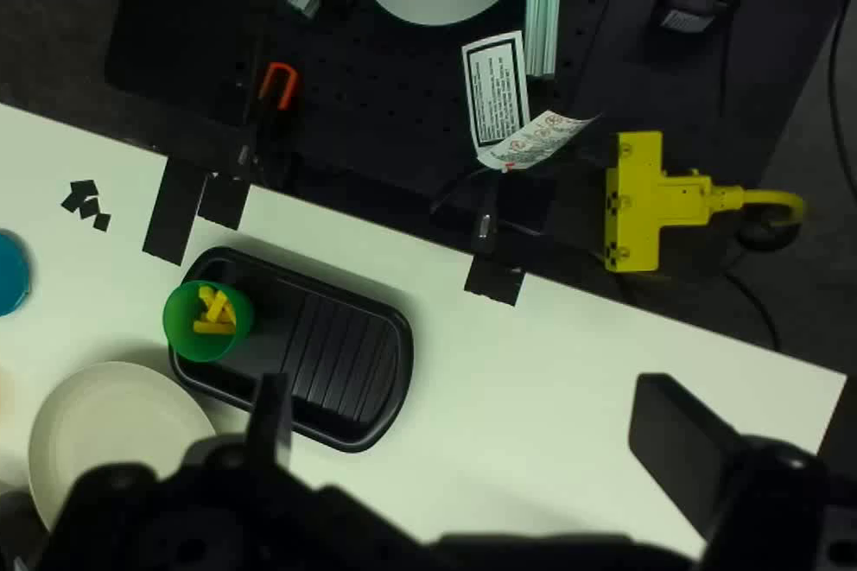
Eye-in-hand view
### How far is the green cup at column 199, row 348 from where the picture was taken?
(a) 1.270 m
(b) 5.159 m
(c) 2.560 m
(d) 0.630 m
(d)

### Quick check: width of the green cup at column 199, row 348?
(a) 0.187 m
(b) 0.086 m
(b)

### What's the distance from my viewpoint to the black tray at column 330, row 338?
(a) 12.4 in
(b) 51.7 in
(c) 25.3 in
(c)

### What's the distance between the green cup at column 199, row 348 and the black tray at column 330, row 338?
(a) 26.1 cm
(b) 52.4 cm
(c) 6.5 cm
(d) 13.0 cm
(d)

